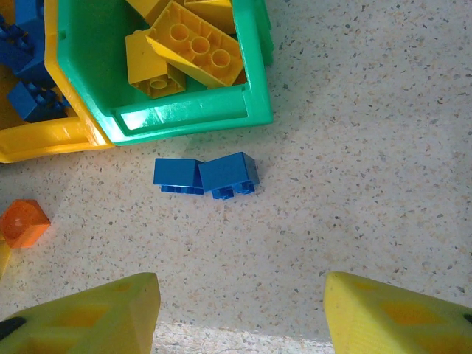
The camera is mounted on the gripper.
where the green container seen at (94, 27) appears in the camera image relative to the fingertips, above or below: above
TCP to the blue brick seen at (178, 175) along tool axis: 10.9 cm
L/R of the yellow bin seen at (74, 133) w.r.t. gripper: left
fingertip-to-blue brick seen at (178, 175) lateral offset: left 4.2 cm
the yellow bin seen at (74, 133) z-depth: 21.3 cm
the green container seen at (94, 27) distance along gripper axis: 14.6 cm
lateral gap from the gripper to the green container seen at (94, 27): left 9.7 cm
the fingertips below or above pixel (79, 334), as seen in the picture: above
